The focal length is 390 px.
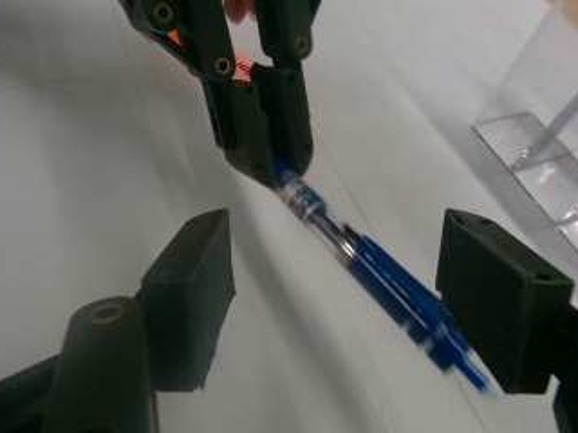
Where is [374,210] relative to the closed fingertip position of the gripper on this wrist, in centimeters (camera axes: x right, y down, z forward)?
(3.4, -1.0, 9.9)

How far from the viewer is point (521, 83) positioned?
0.216 metres

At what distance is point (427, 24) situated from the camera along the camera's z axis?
1.051 ft

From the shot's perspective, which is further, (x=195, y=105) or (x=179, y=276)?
(x=195, y=105)

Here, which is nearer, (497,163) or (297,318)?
(297,318)

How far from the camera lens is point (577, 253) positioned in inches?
8.31

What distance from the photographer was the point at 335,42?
0.289 m

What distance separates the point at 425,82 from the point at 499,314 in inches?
9.41

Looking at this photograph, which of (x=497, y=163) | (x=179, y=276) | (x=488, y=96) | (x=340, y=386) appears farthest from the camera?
(x=488, y=96)

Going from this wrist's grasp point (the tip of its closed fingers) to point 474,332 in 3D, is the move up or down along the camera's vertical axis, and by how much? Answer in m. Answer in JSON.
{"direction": "down", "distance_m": 0.019}

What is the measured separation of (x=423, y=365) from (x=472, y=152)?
142 mm

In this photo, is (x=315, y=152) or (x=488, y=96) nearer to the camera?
(x=315, y=152)

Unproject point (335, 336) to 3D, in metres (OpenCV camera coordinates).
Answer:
(0.020, 0.053, 0.172)

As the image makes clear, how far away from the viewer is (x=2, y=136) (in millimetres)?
208

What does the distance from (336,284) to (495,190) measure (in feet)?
0.393

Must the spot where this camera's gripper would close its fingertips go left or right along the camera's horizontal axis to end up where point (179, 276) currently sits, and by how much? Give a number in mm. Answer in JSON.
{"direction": "left", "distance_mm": 31}

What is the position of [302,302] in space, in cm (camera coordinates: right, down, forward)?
(0.6, 3.9, 17.8)

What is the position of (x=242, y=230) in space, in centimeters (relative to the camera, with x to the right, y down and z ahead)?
(-2.2, 0.7, 19.5)

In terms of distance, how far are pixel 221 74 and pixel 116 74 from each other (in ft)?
0.486

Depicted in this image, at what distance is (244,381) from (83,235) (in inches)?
3.91

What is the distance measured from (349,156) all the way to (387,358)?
0.115 metres

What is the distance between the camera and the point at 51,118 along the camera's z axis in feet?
0.715

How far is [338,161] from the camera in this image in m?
0.226

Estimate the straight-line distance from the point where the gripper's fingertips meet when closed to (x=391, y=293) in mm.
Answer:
24

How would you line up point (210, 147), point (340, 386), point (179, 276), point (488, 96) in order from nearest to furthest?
point (179, 276) → point (340, 386) → point (210, 147) → point (488, 96)

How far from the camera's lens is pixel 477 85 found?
11.17 inches

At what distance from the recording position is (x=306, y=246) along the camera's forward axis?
0.194 metres
